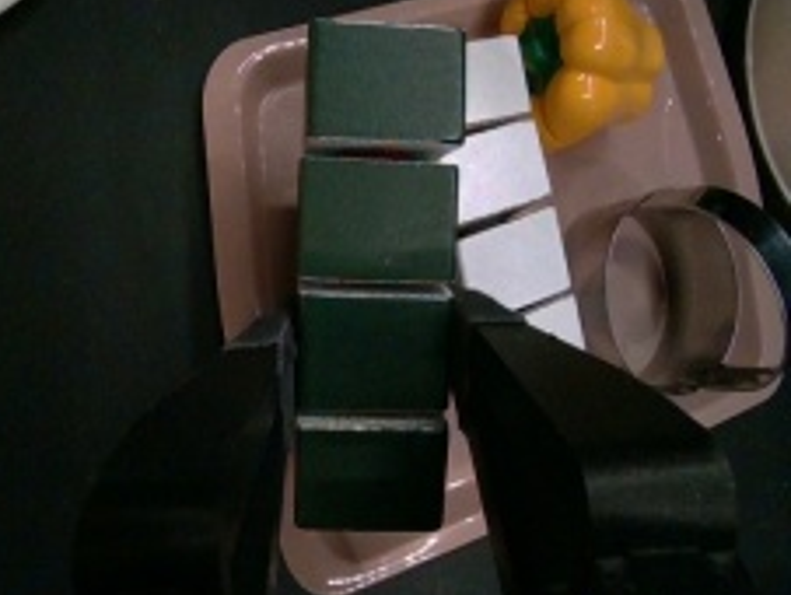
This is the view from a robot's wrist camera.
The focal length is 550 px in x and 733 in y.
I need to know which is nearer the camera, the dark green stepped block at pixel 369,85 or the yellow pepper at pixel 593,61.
the dark green stepped block
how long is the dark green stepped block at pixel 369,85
3.3 centimeters
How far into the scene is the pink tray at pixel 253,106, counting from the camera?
18.4 centimeters
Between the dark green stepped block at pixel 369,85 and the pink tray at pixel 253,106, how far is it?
7.5 centimeters
